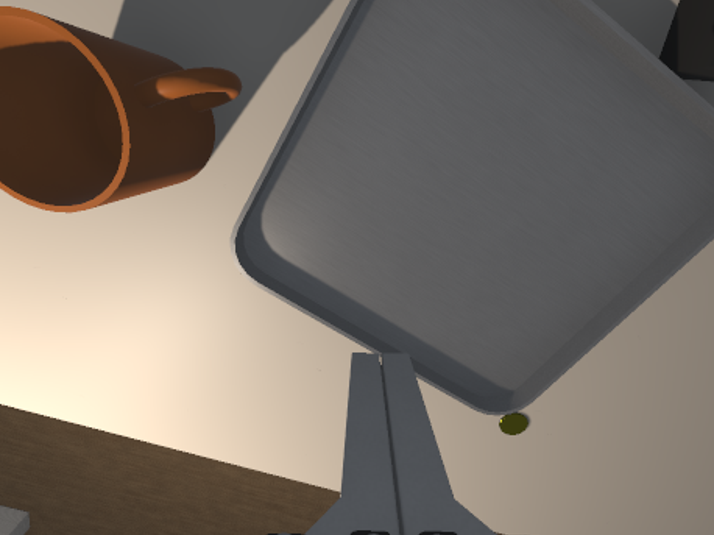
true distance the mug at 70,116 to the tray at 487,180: 10 inches
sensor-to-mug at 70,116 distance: 8 inches
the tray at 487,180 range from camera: 9 inches
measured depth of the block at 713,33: 7 inches
